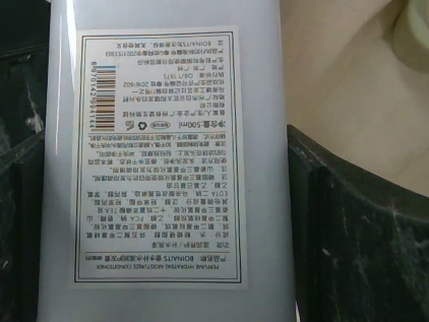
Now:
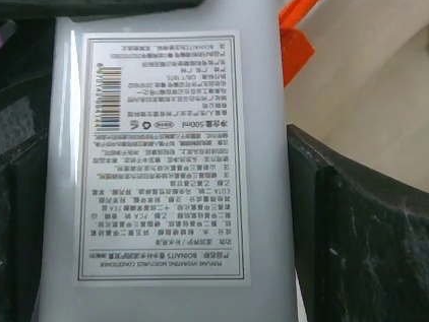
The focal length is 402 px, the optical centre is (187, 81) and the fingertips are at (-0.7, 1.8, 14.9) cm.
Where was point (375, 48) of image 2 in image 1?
[326, 43]
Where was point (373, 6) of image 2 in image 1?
[316, 3]
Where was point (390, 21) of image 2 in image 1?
[337, 16]
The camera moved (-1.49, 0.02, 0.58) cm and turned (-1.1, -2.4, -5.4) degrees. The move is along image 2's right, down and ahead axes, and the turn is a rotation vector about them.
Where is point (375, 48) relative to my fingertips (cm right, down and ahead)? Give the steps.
In image 1: (326, 43)
Lens distortion: small
With the camera's turn undone = (326, 43) rotated by (1.1, 2.4, 5.4) degrees = (349, 49)
Shift in x = 349 − 375 = -26 px
Pixels from centre = 349 − 187 = 162 px
Depth = (focal length × move right − pixels from centre × move ahead) ÷ shift = (402 × (-1.49) − 162 × 0.58) ÷ (-26) = (-598.98 − 93.96) ÷ (-26) = -692.94 ÷ (-26) = 26.7 cm
Right of the camera = (x − centre x) × depth ÷ focal length = (375 − 187) × 26.7 ÷ 402 = 12.5 cm
Down from the camera = (y − centre y) × depth ÷ focal length = (48 − 81) × 26.7 ÷ 402 = -2.2 cm
Offset = (right, down, depth) − fingertips = (12.5, -2.2, 26.7) − (-0.7, 1.8, 14.9) = (13.2, -4.0, 11.8) cm
Between the fingers? no
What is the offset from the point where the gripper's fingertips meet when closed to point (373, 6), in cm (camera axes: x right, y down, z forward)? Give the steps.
In image 1: (316, 3)
Lens distortion: small
With the camera's turn undone = (316, 3) rotated by (1.1, 2.4, 5.4) degrees = (343, 7)
Shift in x = 343 − 373 = -30 px
Pixels from centre = 343 − 187 = 156 px
Depth = (focal length × move right − pixels from centre × move ahead) ÷ shift = (402 × (-1.49) − 156 × 0.58) ÷ (-30) = (-598.98 − 90.48) ÷ (-30) = -689.46 ÷ (-30) = 23.0 cm
Right of the camera = (x − centre x) × depth ÷ focal length = (373 − 187) × 23.0 ÷ 402 = 10.6 cm
Down from the camera = (y − centre y) × depth ÷ focal length = (6 − 81) × 23.0 ÷ 402 = -4.3 cm
Offset = (right, down, depth) − fingertips = (10.6, -4.3, 23.0) − (-0.7, 1.8, 14.9) = (11.3, -6.1, 8.1) cm
Between the fingers? no
